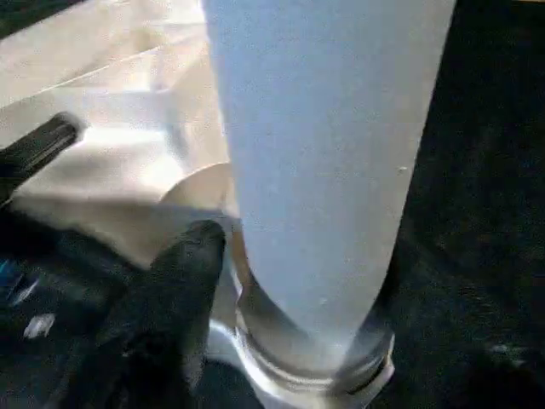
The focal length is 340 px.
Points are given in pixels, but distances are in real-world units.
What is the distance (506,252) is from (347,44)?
0.711 feet

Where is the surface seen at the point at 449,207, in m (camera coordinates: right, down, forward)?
(0.125, 0.002, 0.236)

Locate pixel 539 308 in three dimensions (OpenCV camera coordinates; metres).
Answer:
(0.144, 0.057, 0.178)

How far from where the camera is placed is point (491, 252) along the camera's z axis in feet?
0.68

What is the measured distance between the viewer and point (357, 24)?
1.59 inches

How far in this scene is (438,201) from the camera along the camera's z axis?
241 mm

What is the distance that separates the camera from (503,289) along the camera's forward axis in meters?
0.19

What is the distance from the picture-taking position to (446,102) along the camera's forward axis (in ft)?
1.09

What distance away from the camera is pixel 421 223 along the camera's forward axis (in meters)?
0.23

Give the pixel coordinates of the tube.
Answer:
(324,169)

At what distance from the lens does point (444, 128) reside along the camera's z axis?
303 millimetres

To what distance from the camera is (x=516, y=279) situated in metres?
0.19
